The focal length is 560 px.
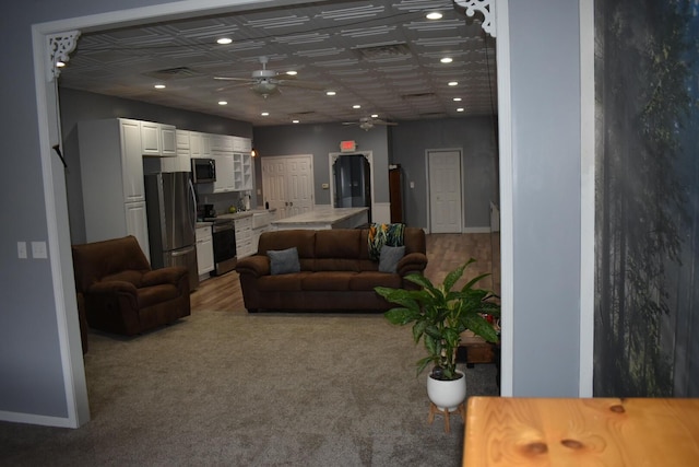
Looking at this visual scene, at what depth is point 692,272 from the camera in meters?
1.29

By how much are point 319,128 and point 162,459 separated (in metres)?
9.60

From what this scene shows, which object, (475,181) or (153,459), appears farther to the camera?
(475,181)

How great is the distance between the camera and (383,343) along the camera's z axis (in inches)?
195

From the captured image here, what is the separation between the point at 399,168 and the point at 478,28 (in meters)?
7.91

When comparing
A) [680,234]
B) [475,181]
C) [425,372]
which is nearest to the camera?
[680,234]

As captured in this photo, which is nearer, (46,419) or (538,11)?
(538,11)

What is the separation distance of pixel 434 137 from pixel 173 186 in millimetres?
6802

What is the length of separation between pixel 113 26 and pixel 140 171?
13.1ft

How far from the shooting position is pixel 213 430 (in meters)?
3.36

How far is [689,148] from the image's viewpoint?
4.26ft

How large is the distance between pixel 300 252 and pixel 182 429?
11.1 ft

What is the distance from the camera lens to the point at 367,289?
5898mm

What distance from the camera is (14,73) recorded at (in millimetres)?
3303

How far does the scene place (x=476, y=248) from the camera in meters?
10.3

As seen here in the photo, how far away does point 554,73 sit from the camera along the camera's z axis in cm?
237

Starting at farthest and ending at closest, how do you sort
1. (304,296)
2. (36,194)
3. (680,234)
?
(304,296) → (36,194) → (680,234)

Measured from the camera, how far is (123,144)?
21.6 ft

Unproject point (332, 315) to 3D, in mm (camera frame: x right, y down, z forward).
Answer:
(-183, 885, 6035)

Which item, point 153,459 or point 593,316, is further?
point 153,459

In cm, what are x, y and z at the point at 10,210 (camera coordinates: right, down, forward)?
(-207, -14, 341)

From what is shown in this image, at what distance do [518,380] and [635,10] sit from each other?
62.2 inches

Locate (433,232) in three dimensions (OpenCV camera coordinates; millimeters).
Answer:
(1907, -25, 12750)
